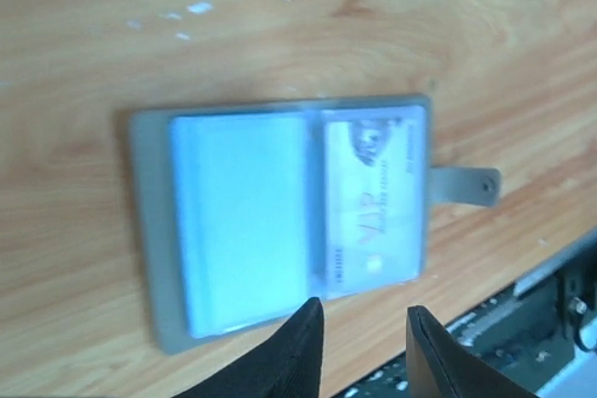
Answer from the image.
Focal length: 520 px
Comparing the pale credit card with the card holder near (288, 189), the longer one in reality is the card holder.
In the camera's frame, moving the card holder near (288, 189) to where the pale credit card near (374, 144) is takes 3.9 centimetres to the right, 2.4 centimetres up and 2.1 centimetres forward.
